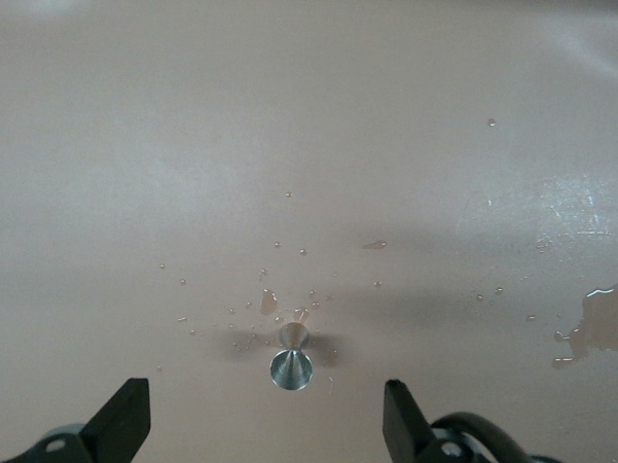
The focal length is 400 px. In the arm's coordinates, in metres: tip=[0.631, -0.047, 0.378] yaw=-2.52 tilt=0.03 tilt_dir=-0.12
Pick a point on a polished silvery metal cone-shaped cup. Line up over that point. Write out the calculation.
Polished silvery metal cone-shaped cup: at (294, 376)
Going straight down, the gripper lands at: (290, 277)
Offset right in the image ≈ 0.005 m
Offset up in the image ≈ -0.098 m
Image right, in the arm's axes = (cos(yaw), sin(yaw)) = (cos(-2.52), sin(-2.52)) = (-0.813, -0.582)
Image up, in the arm's axes = (-sin(yaw), cos(yaw)) = (0.582, -0.813)
Move = offset right · image right + offset up · image up = 0.005 · (-0.813, -0.582) + (-0.098) · (0.582, -0.813) = (-0.061, 0.077) m
Goal = tip + move = (0.631, -0.047) + (-0.061, 0.077) = (0.570, 0.030) m
Length of the move = √((-0.061)² + 0.077²) = 0.098 m
Lined up to begin with (within 0.02 m)? 0.098 ≥ 0.02, so no
